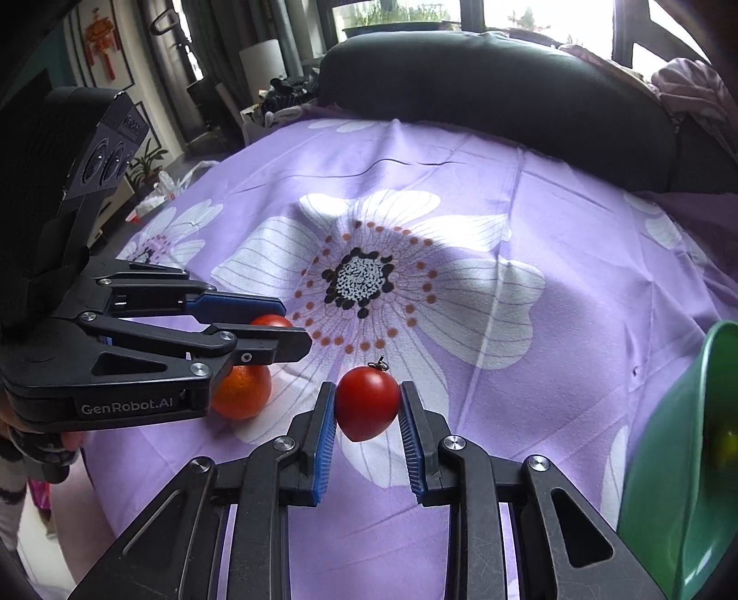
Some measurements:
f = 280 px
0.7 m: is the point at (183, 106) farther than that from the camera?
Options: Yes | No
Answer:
Yes
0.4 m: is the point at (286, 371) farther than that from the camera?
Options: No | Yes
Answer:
No
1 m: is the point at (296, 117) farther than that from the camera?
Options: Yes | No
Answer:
No
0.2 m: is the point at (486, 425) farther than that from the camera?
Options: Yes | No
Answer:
No
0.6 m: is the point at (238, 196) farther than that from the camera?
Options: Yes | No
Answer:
No
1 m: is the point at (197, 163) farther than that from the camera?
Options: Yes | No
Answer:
Yes
